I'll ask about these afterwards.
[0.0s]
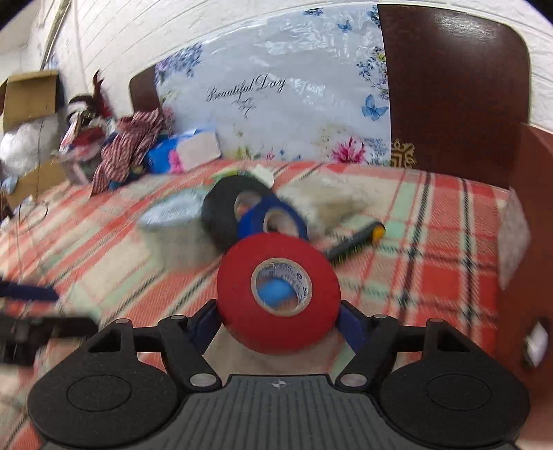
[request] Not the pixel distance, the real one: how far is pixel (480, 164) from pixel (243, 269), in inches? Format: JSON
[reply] {"result_in": 13.4}
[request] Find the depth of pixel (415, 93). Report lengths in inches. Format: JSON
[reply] {"result_in": 10.1}
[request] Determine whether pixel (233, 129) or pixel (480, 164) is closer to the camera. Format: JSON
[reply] {"result": "pixel (480, 164)"}
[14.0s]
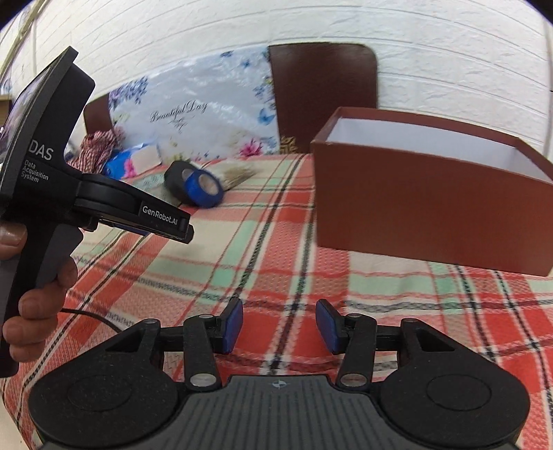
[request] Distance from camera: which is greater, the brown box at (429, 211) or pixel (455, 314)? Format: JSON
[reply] {"result": "brown box at (429, 211)"}
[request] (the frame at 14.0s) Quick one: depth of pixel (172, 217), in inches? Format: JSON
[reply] {"result_in": 5.9}
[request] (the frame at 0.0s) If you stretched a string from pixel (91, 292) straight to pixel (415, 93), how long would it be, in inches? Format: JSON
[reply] {"result_in": 17.5}
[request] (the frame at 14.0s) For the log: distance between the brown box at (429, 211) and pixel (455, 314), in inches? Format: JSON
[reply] {"result_in": 3.4}
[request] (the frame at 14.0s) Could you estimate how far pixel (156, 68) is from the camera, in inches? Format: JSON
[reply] {"result_in": 18.8}
